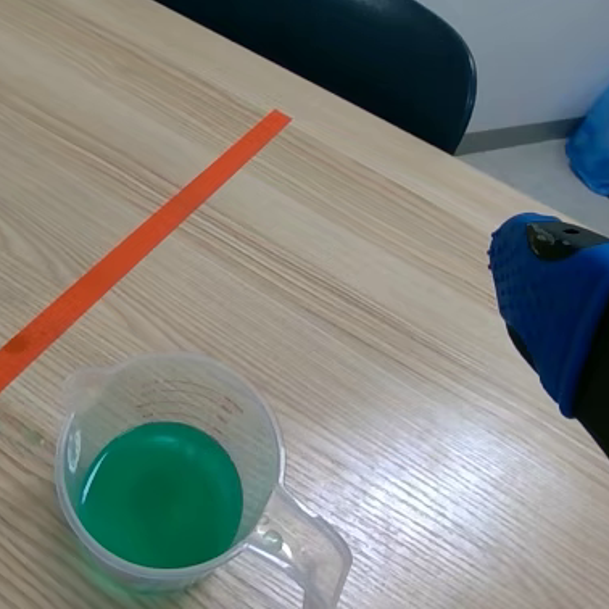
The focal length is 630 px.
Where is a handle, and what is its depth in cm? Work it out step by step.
Location: (290, 537)
Opposite edges: (282, 567), (329, 525)
Size in the image = sqrt((329 - 282)^2 + (567 - 525)^2) = 63 px
True size: about 3.2 cm
Distance from the camera = focal length * true size / size in the image = 630 * 3.2 / 63 = 32.0 cm
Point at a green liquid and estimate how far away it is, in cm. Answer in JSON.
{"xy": [161, 492], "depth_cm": 30.8}
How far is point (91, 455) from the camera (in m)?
0.298
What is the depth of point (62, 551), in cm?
30.2
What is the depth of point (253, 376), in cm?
38.9
